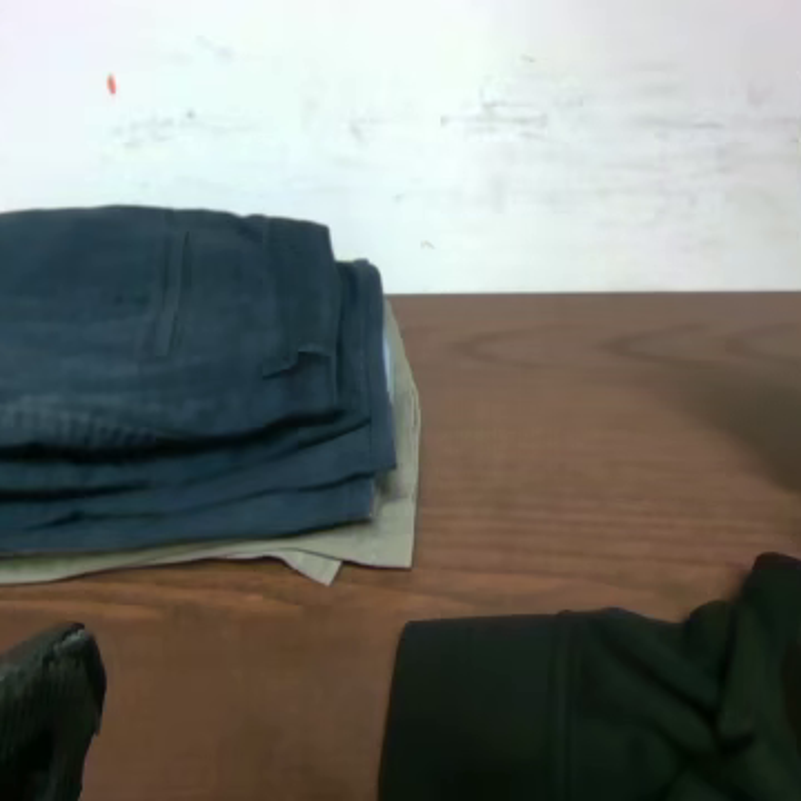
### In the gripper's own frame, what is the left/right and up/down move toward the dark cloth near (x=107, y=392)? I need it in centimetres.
15.3 cm to the left and 6.8 cm down.

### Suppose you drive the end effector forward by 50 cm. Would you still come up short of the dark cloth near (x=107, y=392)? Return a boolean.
False

